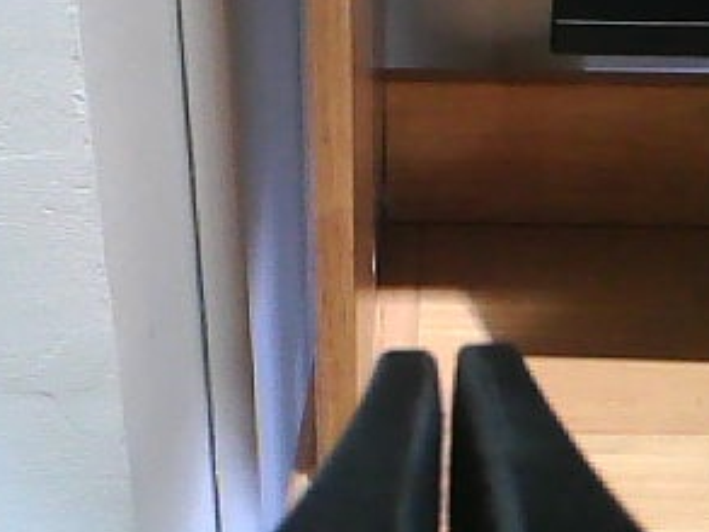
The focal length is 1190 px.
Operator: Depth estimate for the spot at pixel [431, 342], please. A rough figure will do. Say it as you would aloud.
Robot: Five hundred twenty-five millimetres
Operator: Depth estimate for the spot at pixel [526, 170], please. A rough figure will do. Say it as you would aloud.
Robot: Six hundred millimetres
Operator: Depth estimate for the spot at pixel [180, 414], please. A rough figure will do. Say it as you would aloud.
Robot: Four hundred sixty-eight millimetres
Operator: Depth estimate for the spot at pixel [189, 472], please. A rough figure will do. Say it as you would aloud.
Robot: Four hundred eighty-four millimetres
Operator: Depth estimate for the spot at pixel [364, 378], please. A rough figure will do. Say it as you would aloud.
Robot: Four hundred twenty-six millimetres
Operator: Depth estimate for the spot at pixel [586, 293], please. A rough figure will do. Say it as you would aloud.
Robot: Five hundred fifty-four millimetres
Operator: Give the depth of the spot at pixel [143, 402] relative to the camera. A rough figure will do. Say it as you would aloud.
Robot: Four hundred thirty-three millimetres
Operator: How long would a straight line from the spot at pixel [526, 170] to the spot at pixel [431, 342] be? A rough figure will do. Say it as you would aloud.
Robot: One hundred twenty-two millimetres
